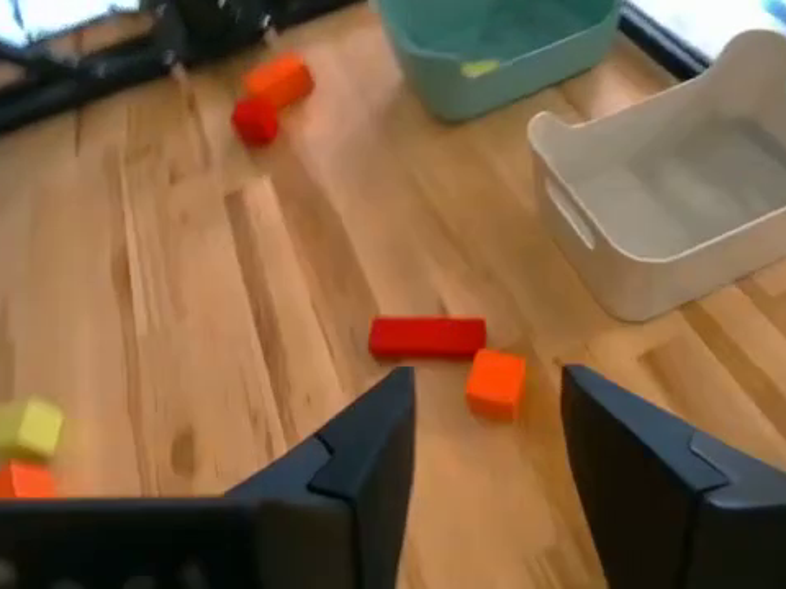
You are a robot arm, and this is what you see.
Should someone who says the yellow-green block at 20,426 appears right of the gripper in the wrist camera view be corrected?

Yes.

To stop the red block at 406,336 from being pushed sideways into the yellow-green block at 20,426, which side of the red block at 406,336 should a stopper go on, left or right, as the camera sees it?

Left.

